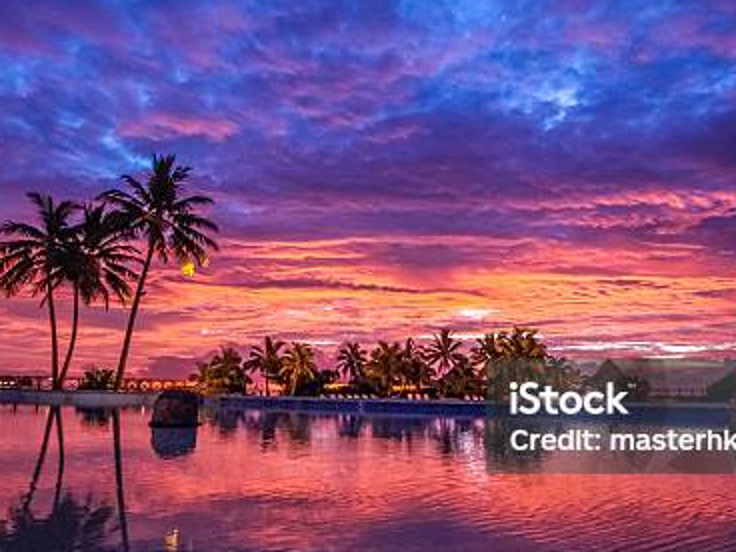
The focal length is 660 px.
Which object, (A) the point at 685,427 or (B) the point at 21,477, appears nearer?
(B) the point at 21,477

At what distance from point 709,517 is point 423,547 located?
5.42m

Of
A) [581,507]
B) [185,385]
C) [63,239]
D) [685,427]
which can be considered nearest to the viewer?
[581,507]

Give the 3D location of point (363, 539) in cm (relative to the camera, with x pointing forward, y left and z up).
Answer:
(880, 6, -351)

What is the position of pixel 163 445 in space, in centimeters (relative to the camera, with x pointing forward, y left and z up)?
(2078, 642, -532)

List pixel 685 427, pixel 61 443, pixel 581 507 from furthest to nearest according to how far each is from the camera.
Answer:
pixel 685 427 > pixel 61 443 > pixel 581 507

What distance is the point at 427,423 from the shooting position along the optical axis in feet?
122

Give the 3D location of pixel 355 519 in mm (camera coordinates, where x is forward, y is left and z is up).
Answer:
(10097, 196, -3726)

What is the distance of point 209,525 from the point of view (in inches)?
370

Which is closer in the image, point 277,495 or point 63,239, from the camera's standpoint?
point 277,495

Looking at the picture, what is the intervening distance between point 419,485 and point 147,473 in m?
5.86

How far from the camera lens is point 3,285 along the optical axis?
4550 centimetres

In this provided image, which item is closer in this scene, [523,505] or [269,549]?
[269,549]

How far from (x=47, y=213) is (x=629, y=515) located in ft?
151

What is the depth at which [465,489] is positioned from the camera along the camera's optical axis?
43.4 ft

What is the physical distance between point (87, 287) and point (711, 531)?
4531 cm

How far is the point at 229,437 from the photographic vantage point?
25.0 meters

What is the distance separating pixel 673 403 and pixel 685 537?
3897 cm

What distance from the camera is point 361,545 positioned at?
27.8ft

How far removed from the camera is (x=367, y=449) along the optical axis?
70.3 ft

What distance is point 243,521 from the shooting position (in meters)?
9.71

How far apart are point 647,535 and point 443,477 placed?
20.3 ft

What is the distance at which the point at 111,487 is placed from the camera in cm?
1241
